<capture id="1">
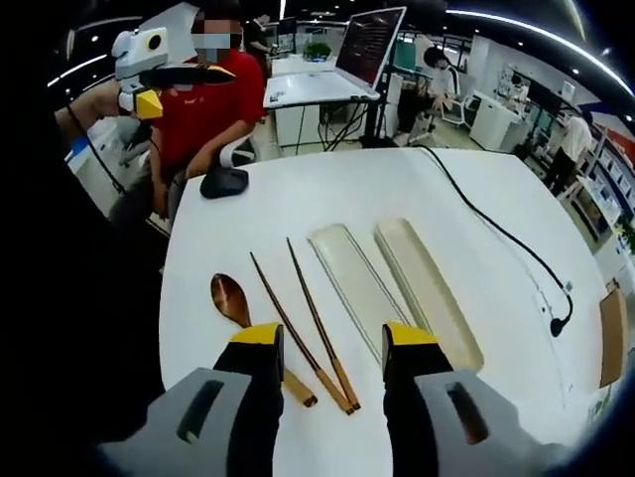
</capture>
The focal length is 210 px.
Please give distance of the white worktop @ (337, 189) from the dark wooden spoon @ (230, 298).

0.249 m

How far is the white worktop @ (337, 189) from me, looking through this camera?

0.364 m

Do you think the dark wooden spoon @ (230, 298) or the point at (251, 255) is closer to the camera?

the dark wooden spoon @ (230, 298)

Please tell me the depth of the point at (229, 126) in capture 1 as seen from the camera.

0.598 m

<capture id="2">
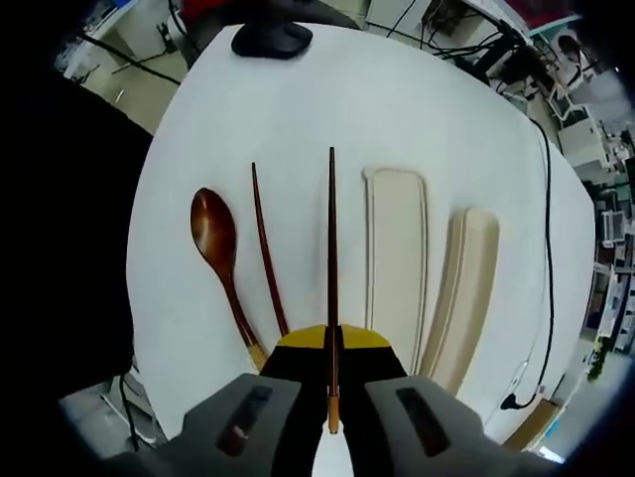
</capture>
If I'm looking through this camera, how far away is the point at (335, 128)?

0.173 m

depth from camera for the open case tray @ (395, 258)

0.170 m

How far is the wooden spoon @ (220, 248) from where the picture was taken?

0.148 m

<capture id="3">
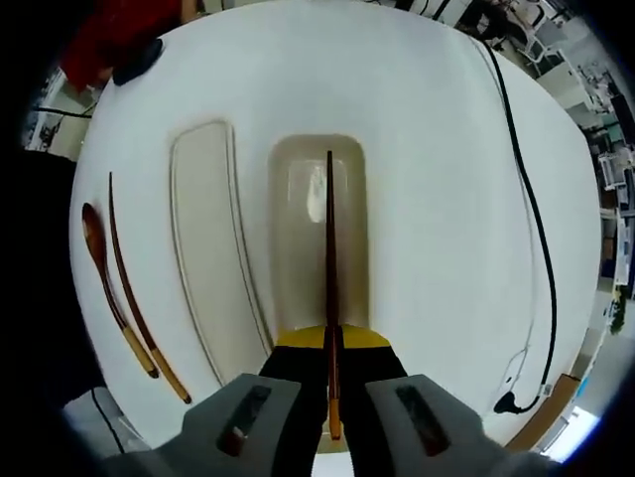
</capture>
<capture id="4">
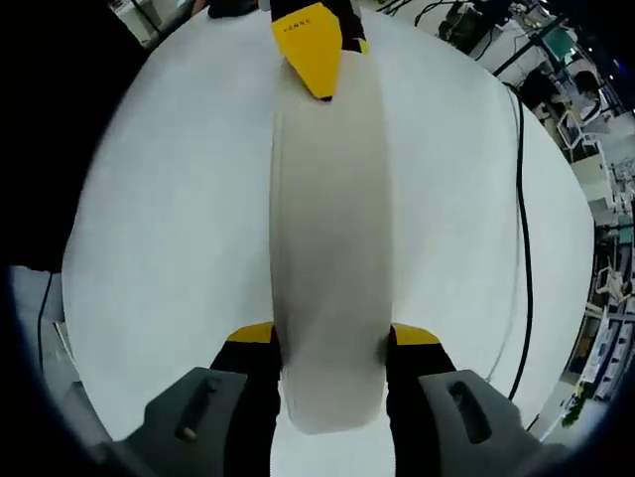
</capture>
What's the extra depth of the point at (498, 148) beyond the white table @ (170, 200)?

0.039 m

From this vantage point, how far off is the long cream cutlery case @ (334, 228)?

0.097 m

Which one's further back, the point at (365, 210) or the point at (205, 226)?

the point at (205, 226)

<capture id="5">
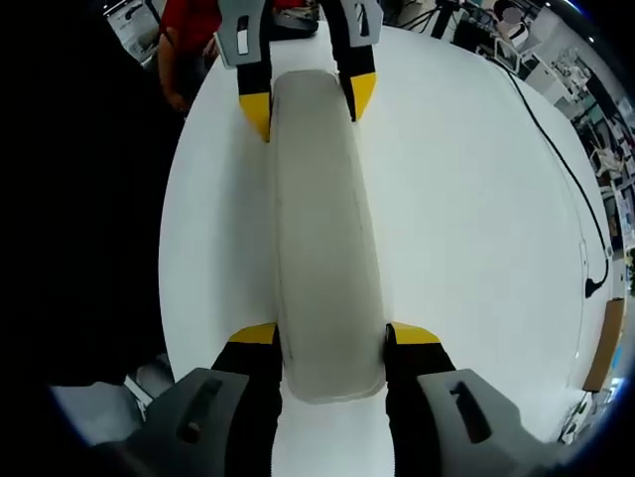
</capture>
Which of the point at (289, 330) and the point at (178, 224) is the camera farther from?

the point at (178, 224)

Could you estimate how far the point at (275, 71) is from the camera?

0.181 m

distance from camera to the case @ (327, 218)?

0.108 m

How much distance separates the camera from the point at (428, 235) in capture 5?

0.142 m

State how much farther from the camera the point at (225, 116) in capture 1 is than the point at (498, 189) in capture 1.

0.149 m

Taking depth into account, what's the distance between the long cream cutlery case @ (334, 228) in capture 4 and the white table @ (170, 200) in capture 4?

0.137 m

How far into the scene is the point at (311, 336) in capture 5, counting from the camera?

0.093 m

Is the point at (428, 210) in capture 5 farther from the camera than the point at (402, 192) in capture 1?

nope

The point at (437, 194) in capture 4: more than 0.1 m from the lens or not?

yep

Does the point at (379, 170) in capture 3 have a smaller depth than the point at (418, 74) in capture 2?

yep

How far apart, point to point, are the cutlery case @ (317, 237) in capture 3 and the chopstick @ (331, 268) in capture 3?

0.020 m

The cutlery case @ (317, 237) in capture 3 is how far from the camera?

0.126 m

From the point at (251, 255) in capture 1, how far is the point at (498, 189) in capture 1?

0.586 m

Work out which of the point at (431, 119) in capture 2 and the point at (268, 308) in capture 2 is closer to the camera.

the point at (268, 308) in capture 2

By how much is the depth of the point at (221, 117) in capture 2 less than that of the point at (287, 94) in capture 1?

0.251 m

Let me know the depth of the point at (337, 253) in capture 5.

0.104 m

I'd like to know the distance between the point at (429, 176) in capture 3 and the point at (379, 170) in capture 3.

0.040 m

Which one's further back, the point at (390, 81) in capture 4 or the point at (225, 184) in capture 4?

the point at (390, 81) in capture 4

